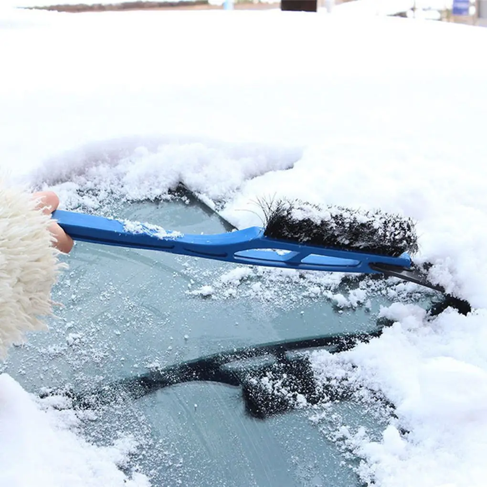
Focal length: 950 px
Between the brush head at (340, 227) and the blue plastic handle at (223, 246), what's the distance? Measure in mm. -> 105
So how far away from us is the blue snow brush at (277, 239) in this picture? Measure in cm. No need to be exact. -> 83
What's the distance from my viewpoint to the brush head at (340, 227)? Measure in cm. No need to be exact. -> 83
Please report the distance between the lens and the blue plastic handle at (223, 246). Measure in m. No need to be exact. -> 0.84
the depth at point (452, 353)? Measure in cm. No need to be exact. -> 81
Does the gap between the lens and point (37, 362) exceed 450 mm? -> yes
